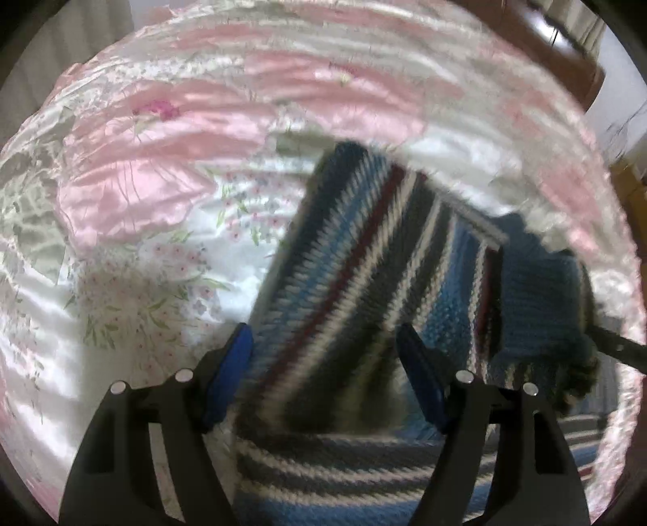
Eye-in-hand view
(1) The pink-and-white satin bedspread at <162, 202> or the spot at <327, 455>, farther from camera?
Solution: pink-and-white satin bedspread at <162, 202>
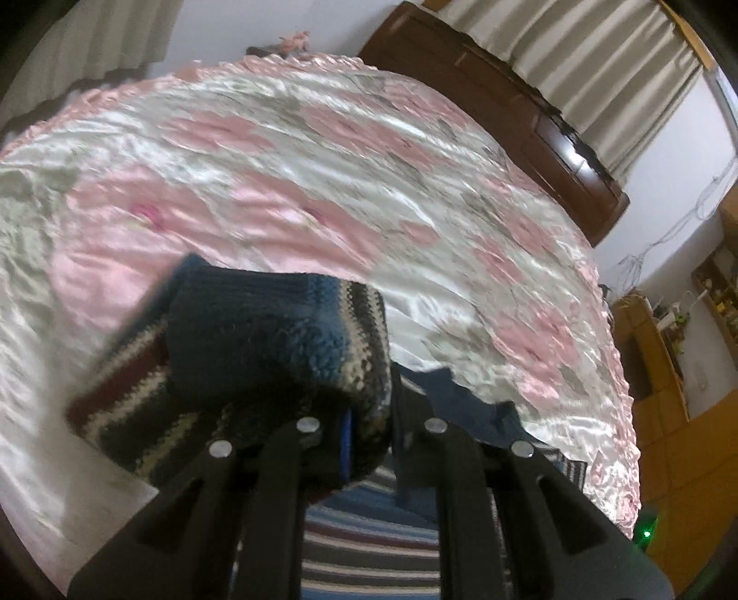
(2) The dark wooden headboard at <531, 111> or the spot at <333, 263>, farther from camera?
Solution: dark wooden headboard at <531, 111>
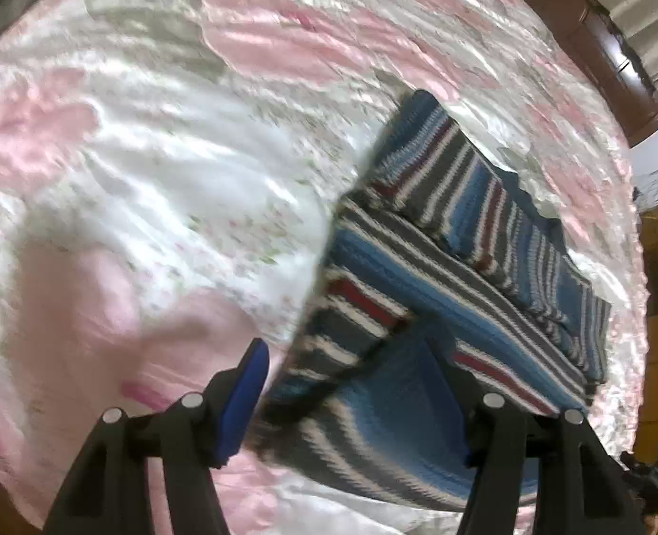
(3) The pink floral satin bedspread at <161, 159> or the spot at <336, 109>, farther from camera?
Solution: spot at <336, 109>
